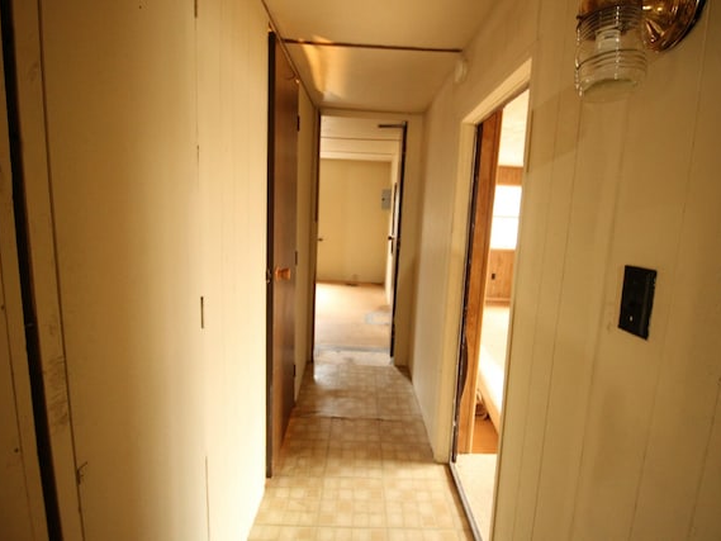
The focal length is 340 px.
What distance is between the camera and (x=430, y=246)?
8.53ft

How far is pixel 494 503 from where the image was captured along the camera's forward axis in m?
1.31

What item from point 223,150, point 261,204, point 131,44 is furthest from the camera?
point 261,204

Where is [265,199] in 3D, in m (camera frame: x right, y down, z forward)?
(-0.46, -0.35, 1.70)

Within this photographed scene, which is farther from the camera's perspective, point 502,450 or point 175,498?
point 502,450

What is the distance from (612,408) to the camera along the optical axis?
69cm

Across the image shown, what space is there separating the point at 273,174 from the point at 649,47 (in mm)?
1470

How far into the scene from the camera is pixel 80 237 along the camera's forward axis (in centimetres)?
60

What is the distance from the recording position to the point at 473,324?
2053 millimetres

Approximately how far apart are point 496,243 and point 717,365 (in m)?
5.53

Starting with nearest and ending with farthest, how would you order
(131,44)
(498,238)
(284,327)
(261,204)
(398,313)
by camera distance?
(131,44), (261,204), (284,327), (398,313), (498,238)

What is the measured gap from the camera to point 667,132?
58 centimetres

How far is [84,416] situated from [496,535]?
143 cm

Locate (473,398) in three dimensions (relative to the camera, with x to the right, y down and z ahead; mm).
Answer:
(710, 804, 2134)

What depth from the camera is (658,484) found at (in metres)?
0.57

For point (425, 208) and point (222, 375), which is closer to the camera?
point (222, 375)

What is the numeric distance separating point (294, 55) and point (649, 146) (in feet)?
6.72

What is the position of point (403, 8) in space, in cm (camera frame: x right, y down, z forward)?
(19, -116, 152)

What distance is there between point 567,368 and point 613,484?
260 mm

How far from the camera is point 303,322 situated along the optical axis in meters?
3.00

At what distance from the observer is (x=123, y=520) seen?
0.73m

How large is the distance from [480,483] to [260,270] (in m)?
1.70

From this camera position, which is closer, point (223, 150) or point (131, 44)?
point (131, 44)
